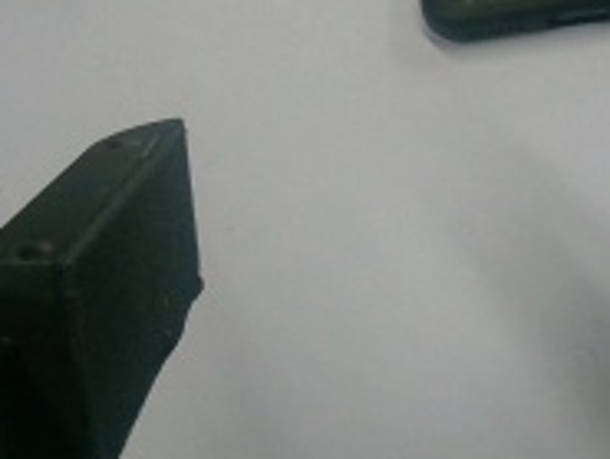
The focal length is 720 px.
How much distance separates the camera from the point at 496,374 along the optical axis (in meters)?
0.15

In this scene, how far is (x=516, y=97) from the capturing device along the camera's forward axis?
0.17 metres

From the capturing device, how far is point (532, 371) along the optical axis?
0.472 feet

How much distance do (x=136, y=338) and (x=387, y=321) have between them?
0.09 metres

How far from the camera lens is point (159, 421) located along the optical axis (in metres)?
0.18

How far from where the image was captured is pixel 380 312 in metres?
0.16

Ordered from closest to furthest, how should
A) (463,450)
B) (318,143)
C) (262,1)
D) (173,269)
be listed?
(173,269), (463,450), (318,143), (262,1)

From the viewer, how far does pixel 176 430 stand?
0.572 feet

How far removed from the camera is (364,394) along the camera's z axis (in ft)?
0.52

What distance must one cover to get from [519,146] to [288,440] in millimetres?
85

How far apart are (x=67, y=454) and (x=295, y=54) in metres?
0.15

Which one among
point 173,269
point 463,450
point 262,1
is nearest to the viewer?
point 173,269

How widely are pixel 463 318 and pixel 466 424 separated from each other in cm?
2.2

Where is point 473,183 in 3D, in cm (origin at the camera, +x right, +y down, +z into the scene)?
(4.0, -1.1, 16.6)

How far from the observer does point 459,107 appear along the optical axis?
176 millimetres

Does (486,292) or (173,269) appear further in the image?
(486,292)

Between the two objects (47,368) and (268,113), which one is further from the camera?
(268,113)

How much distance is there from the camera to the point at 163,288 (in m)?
0.09

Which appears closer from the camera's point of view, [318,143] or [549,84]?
[549,84]

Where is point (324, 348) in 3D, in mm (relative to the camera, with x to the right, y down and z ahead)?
(5, 27, 166)

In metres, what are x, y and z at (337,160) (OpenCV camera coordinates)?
(0.009, -0.018, 0.185)

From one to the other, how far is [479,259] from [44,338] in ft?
0.35

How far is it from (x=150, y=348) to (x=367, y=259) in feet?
0.28
